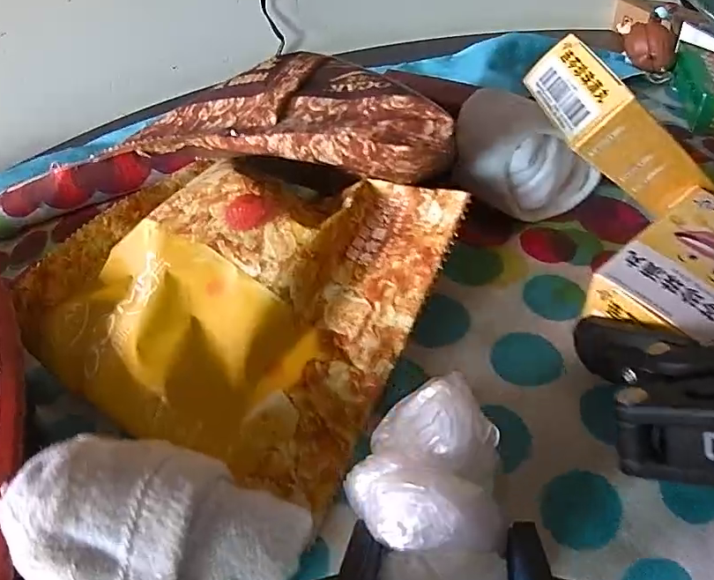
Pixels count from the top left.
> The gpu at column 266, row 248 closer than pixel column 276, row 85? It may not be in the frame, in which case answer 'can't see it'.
can't see it
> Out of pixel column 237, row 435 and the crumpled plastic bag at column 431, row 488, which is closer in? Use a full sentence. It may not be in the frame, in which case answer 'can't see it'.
Comparing pixel column 237, row 435 and the crumpled plastic bag at column 431, row 488, the smaller distance from the camera belongs to the crumpled plastic bag at column 431, row 488.
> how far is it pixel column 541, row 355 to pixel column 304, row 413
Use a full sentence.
The distance from pixel column 541, row 355 to pixel column 304, row 413 is 80 millimetres.
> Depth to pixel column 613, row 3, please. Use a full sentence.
The camera sees pixel column 613, row 3 at a depth of 428 millimetres.
